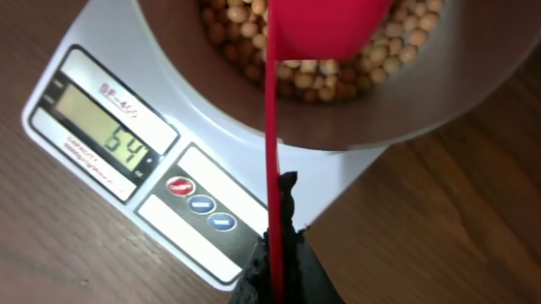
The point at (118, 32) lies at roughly 14.8 cm from the camera.
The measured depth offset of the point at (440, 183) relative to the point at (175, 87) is 2.6 cm.
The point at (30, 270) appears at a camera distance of 20.2 cm.
